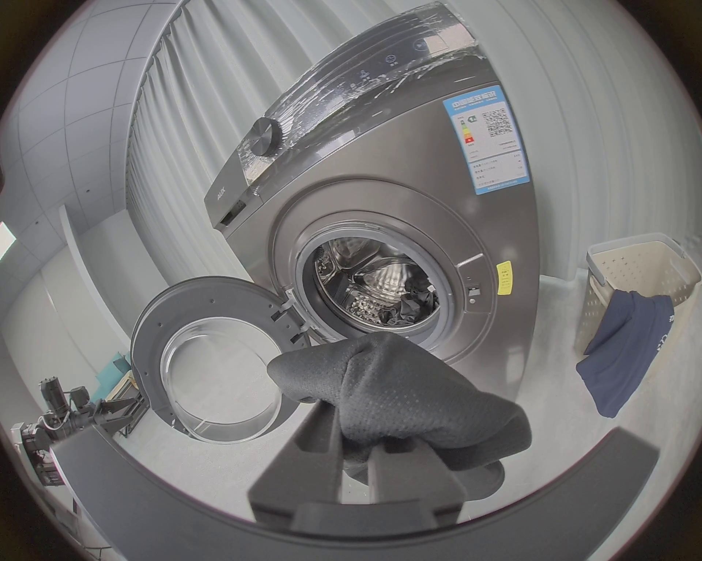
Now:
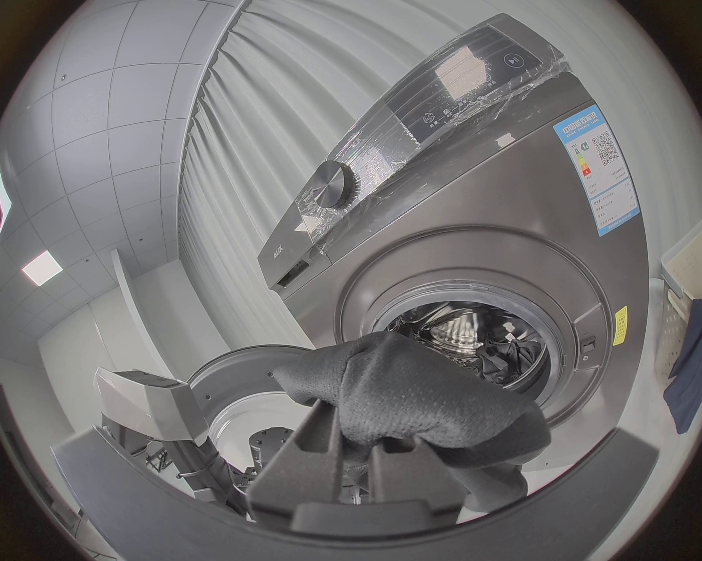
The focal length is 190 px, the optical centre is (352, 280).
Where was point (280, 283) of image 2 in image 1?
[222, 222]
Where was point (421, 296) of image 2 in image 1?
[331, 232]
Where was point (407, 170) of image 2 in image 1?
[319, 129]
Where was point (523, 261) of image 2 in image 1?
[408, 208]
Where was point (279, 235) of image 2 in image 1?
[223, 179]
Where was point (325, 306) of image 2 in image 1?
[259, 242]
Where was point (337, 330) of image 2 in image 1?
[270, 262]
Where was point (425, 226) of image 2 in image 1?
[331, 174]
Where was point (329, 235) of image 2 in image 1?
[261, 178]
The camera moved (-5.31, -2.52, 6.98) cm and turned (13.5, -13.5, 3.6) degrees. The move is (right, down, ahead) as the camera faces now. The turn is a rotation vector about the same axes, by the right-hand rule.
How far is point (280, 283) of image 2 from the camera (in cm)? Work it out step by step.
In image 1: (222, 222)
Lens distortion: too large to triangulate
Depth by eye ≈ 39.0 cm
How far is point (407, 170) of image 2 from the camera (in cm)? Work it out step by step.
In image 1: (319, 129)
Lens distortion: too large to triangulate
Depth by eye ≈ 16.9 cm
